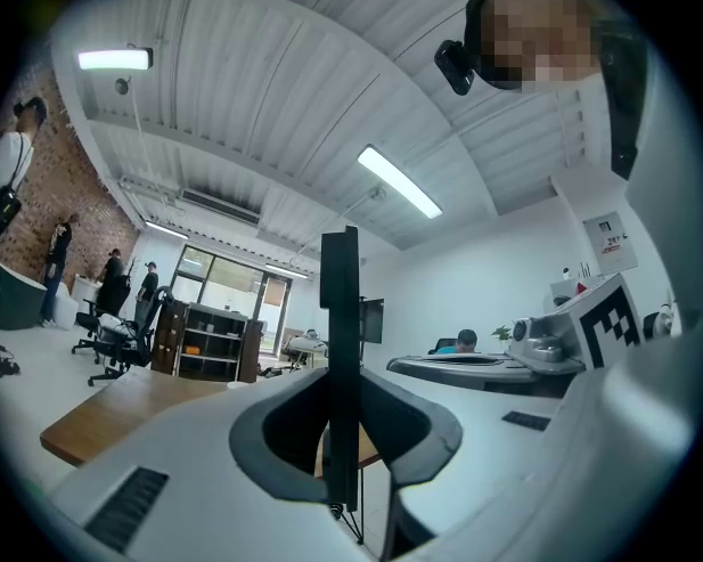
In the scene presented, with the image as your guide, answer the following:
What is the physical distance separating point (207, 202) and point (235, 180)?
612 millimetres

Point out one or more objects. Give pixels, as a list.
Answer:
- handset [338,318]

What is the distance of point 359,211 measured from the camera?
2579 millimetres

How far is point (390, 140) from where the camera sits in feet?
4.73

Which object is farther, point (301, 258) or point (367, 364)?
point (301, 258)

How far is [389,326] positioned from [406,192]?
2.13 metres

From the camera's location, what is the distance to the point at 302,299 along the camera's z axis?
541.0 centimetres

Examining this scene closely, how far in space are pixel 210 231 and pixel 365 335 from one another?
445.8 centimetres

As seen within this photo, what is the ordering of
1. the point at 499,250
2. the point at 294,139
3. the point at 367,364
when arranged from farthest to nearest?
the point at 367,364, the point at 499,250, the point at 294,139

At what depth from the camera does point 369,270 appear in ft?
12.44

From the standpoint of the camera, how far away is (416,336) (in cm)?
243.8

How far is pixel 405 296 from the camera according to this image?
283.9cm

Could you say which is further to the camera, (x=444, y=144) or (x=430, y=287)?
(x=430, y=287)

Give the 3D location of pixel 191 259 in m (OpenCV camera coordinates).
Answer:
(-4.407, -0.569, 3.687)

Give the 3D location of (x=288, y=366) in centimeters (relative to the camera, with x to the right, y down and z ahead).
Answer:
(-145.7, 201.8, 367.1)

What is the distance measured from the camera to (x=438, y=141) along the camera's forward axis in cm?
133.9

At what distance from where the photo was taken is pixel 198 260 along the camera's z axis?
150.00 inches

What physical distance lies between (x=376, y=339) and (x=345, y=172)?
239.3 cm
